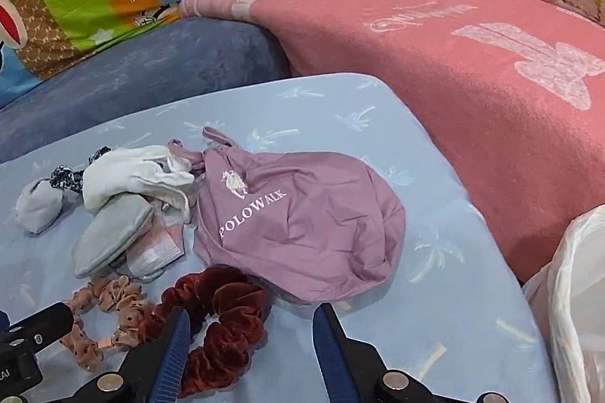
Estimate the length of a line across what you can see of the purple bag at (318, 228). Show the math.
Physical size: about 14.5 cm
Edge pixels: (194, 204), (402, 245)
Size in pixels = sqrt((402 - 194)^2 + (245 - 204)^2) = 212 px
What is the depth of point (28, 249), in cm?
30.6
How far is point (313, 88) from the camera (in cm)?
38.5
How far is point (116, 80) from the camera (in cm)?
61.2
